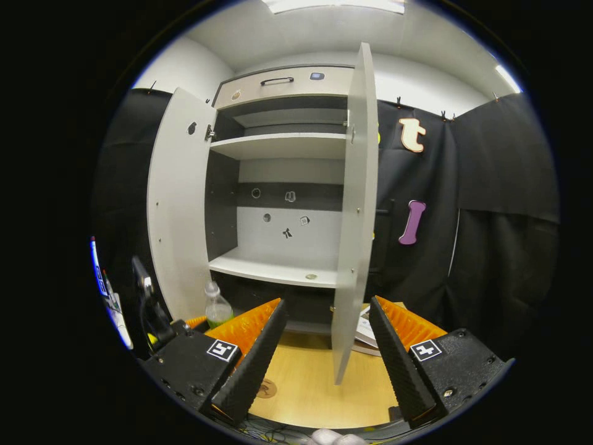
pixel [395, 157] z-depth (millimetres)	926
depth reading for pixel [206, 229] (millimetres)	639
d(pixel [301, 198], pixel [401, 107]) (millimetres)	1019
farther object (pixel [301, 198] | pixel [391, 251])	pixel [391, 251]
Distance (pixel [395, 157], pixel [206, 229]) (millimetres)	1058
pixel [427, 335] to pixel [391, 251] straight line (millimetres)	1077
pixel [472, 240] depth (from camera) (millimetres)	746
